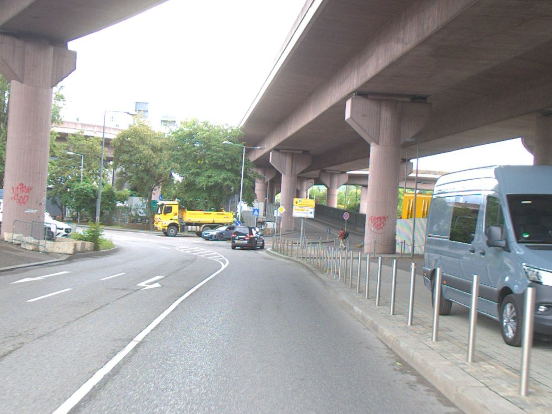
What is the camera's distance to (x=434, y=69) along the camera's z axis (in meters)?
39.5

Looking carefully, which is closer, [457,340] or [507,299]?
[457,340]

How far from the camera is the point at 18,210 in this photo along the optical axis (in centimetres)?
3360

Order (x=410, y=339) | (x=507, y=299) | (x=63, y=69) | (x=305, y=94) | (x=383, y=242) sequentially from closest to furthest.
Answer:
(x=410, y=339)
(x=507, y=299)
(x=63, y=69)
(x=383, y=242)
(x=305, y=94)

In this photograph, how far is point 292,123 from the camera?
248ft

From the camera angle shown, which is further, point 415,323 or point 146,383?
point 415,323

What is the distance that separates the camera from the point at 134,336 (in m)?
9.73

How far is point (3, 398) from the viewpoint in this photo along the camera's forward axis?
19.8 feet

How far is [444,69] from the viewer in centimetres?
3930

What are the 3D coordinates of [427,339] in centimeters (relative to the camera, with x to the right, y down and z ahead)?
(193, 161, 928)

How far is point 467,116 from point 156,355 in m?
60.0

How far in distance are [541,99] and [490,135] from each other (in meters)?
14.9

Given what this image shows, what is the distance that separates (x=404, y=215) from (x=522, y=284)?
4960 centimetres

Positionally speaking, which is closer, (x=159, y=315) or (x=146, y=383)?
(x=146, y=383)

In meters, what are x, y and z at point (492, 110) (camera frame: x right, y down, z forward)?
(17.24, -7.30, 58.90)

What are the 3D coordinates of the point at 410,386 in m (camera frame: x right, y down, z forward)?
(1.33, 1.70, 7.19)

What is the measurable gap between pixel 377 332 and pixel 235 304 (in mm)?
4121

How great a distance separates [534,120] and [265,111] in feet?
98.0

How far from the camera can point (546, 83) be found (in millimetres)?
50640

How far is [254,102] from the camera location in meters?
75.8

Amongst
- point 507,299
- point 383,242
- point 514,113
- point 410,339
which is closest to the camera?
point 410,339

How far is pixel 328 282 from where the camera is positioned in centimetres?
2058

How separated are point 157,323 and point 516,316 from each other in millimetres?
5287
